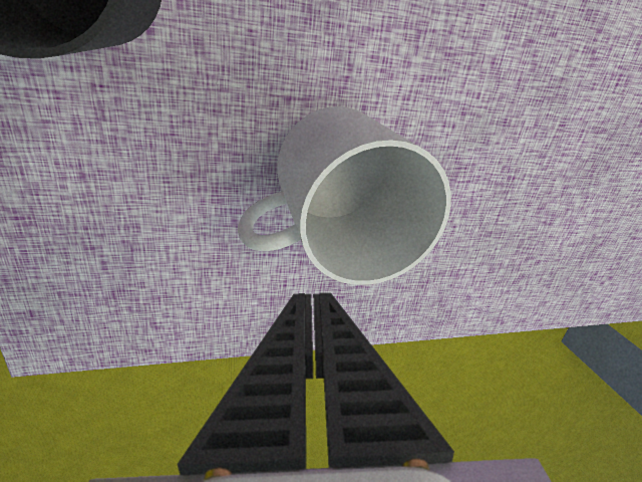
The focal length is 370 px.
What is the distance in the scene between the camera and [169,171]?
26.5 cm

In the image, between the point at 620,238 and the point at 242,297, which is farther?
the point at 620,238

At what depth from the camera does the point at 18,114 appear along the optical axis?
0.750 feet

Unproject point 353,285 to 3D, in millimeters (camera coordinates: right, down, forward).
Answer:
(31, 43, 356)

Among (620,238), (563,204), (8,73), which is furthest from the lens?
(620,238)

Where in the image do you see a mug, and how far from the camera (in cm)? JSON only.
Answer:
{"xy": [356, 200], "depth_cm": 30.7}

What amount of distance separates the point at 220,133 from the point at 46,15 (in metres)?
0.109

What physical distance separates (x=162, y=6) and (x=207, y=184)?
11.2 cm

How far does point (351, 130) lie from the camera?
0.697ft

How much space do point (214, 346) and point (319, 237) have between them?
0.168 metres

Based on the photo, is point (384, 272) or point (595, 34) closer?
point (384, 272)

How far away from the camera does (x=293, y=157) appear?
9.40 inches

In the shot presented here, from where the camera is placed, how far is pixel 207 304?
328 millimetres

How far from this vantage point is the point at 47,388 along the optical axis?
1159 millimetres

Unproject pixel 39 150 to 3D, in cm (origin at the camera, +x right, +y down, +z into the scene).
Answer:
(-18.1, -5.8, 24.0)

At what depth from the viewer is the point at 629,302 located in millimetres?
475

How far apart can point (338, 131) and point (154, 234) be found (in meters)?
0.164

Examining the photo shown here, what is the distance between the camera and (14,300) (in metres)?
0.285
